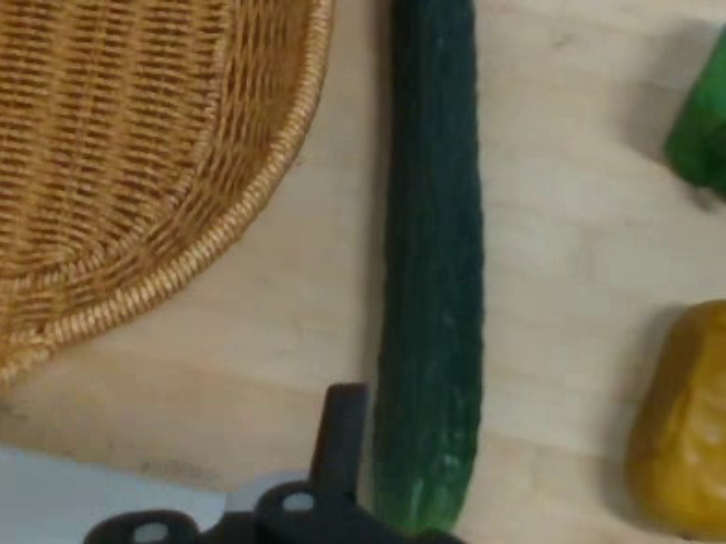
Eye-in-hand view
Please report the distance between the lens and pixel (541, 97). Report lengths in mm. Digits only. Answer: 489
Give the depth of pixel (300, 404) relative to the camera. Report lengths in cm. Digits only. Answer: 44.2
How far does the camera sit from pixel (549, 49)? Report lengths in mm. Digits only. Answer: 497
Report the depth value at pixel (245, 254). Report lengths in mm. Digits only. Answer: 462
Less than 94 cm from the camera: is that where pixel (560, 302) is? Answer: Yes
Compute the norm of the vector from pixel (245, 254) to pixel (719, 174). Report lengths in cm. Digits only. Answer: 19.9
